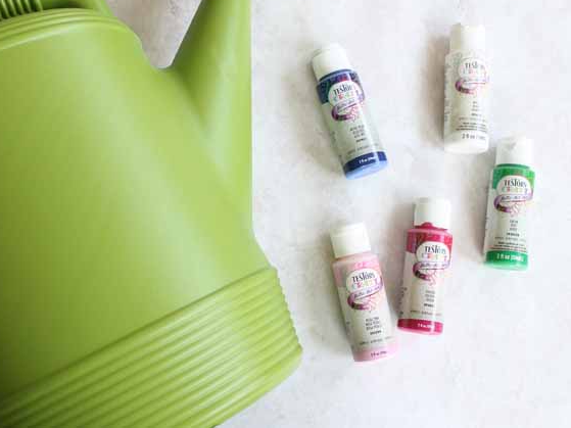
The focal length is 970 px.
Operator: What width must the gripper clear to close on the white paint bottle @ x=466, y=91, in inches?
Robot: Around 1.4 inches
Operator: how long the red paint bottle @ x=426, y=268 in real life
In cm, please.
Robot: Around 10.8 centimetres
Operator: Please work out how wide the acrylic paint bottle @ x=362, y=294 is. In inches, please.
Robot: Around 1.4 inches
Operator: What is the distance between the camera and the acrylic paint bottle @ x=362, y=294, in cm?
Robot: Around 77.1 centimetres
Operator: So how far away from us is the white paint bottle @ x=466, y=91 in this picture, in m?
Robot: Around 0.787 metres
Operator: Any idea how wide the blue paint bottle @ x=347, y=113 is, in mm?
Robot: Around 36 millimetres
